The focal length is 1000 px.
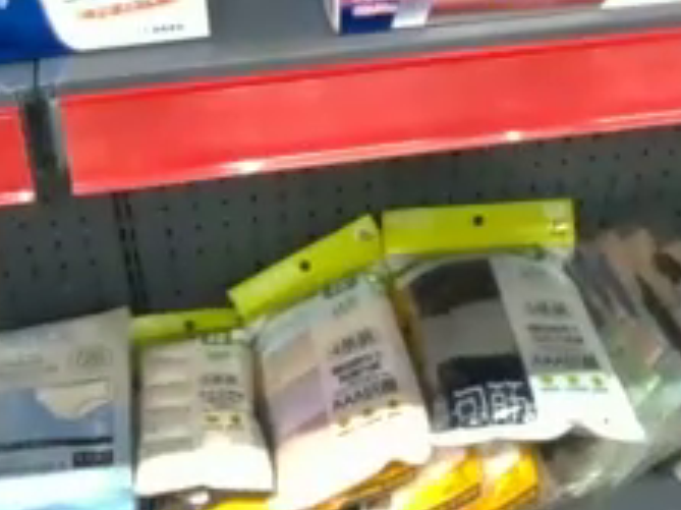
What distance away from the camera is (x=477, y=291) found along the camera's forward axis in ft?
2.620

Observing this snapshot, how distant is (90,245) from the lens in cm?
83.9

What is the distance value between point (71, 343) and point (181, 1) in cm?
46.5

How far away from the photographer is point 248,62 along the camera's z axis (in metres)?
0.414

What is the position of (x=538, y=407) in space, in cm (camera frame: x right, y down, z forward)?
(13.8, 10.7, 71.5)

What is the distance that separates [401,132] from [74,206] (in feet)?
1.477

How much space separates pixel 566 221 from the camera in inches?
34.11

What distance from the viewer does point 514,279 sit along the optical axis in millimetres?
817

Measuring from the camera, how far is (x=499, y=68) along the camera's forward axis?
0.429 m

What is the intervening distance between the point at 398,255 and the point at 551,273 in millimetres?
124

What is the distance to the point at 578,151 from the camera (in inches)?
34.71

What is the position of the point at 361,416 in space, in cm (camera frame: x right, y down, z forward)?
(1.4, 11.7, 73.2)

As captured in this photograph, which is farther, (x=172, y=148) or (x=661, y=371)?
(x=661, y=371)

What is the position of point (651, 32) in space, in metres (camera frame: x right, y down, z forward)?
(0.132, -0.095, 0.440)

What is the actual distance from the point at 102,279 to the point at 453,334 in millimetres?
309

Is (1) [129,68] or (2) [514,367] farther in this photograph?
(2) [514,367]

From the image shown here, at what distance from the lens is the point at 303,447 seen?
741 millimetres

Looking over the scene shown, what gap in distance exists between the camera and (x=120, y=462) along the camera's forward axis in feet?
2.397

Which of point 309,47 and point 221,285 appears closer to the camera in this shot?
point 309,47

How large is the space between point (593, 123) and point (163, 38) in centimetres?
18.7

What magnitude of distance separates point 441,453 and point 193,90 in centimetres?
39.9
